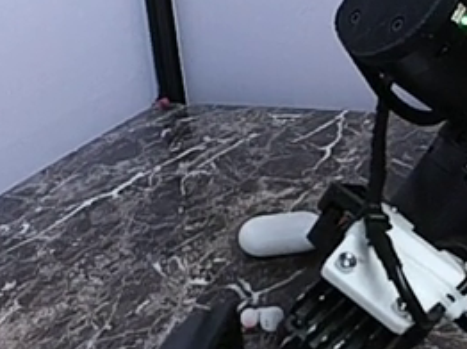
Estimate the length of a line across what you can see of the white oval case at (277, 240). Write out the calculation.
Actual size ≈ 3.3 cm
Edges: (275, 214), (279, 257)
Size in the image = √((279 − 275)² + (257 − 214)²) = 43 px
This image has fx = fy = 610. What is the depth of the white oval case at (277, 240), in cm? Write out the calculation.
Depth = focal length × actual size ÷ size in the image = 610 × 3.3 ÷ 43 = 46.8 cm
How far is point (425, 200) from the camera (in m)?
0.263
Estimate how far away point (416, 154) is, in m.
0.618
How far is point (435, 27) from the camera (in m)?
0.199
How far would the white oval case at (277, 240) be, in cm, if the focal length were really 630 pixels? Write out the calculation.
Depth = focal length × actual size ÷ size in the image = 630 × 3.3 ÷ 43 = 48.3 cm
